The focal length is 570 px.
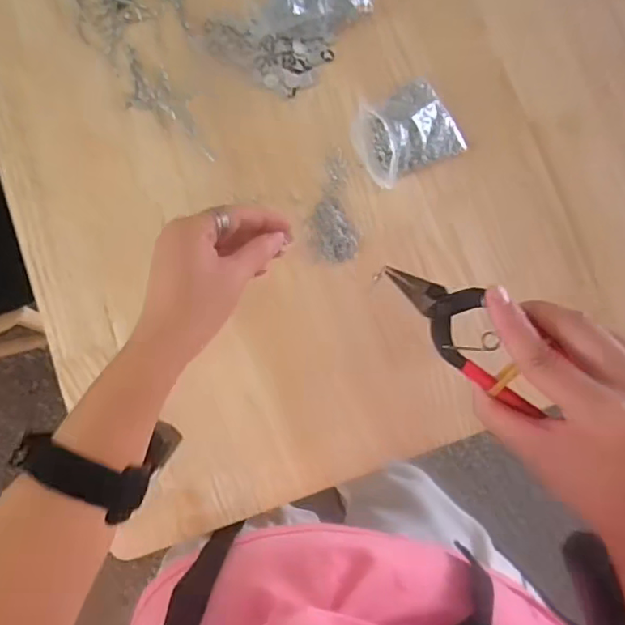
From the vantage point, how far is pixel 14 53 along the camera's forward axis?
1.887ft

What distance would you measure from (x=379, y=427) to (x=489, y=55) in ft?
1.381

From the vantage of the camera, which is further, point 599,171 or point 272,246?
point 599,171

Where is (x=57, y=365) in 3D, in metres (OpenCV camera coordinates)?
(-0.238, 0.050, 0.537)

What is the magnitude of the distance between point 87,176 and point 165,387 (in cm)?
30.6

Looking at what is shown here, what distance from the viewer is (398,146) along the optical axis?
1.845 ft

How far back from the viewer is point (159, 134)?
1.907ft

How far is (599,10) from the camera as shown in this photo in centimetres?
64.6

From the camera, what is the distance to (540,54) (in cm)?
63.7

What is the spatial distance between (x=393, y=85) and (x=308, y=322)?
0.270 meters

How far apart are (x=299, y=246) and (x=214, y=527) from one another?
0.279 metres

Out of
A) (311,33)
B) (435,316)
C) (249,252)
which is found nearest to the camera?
(435,316)

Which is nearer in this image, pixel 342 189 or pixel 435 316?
pixel 435 316

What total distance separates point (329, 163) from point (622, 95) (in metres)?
0.336

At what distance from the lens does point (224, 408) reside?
0.539 metres

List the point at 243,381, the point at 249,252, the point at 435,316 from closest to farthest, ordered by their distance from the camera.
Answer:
the point at 435,316 → the point at 249,252 → the point at 243,381

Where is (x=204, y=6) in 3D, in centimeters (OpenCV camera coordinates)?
(-11.3, -32.0, 59.9)

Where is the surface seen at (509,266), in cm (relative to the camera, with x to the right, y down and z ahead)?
(20.2, -4.7, 58.8)

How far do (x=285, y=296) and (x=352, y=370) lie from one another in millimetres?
98

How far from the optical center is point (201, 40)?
59.5cm

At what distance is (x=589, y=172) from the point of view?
61.8cm

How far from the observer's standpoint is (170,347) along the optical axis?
353 mm

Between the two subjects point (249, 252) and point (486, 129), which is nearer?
point (249, 252)
